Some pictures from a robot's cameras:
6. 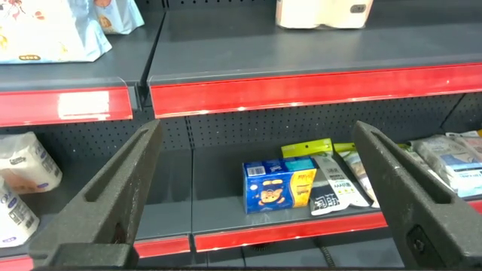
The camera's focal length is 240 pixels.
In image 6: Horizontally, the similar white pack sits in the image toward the left.
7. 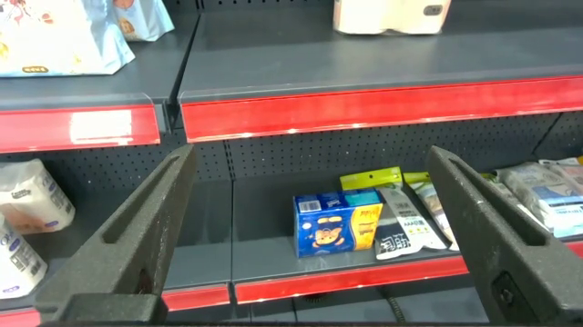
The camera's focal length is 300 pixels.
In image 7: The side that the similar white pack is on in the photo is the left.
